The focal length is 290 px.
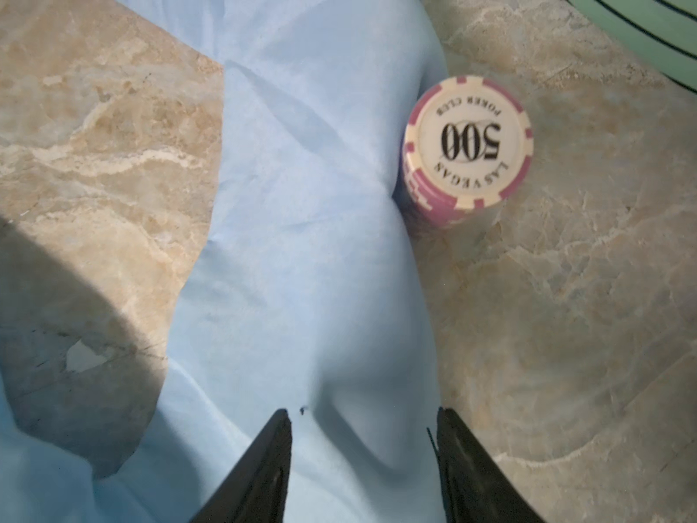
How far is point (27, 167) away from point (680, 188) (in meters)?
0.35

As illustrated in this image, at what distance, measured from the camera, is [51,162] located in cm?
16.7

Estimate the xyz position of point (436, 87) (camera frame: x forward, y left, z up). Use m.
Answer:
(0.090, -0.028, 0.051)

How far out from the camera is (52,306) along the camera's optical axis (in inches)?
6.33

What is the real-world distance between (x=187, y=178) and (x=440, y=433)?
164mm

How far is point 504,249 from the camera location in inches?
5.94

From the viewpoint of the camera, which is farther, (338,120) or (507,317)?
(507,317)

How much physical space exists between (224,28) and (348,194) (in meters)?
0.11

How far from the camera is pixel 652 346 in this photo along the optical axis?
144 mm

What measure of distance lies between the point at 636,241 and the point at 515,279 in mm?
68

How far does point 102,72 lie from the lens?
16.9cm

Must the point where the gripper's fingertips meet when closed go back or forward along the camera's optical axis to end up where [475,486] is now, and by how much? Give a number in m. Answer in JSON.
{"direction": "back", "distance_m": 0.032}

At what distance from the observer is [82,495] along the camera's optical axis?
0.12 meters

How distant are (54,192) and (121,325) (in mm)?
78

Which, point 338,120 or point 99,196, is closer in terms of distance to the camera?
point 338,120

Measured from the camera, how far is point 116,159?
0.541ft

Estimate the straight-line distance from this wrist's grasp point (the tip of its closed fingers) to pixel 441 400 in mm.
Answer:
70

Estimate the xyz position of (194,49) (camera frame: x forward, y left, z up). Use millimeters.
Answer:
(167, 86, 111)

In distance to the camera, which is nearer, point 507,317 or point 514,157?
point 514,157

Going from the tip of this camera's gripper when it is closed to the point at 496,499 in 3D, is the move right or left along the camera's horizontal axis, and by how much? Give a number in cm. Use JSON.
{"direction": "right", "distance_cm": 2.7}

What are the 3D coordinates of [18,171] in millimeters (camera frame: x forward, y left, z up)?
(167, 178, 46)

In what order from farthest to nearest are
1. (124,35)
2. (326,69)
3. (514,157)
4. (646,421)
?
(124,35)
(646,421)
(326,69)
(514,157)

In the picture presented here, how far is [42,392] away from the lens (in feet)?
0.52

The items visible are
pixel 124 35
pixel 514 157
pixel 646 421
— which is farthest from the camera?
pixel 124 35

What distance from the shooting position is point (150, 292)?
0.16m

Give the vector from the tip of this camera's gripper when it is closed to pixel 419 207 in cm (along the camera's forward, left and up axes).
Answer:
(0.9, -2.2, 6.7)

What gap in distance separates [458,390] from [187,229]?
16.1 centimetres
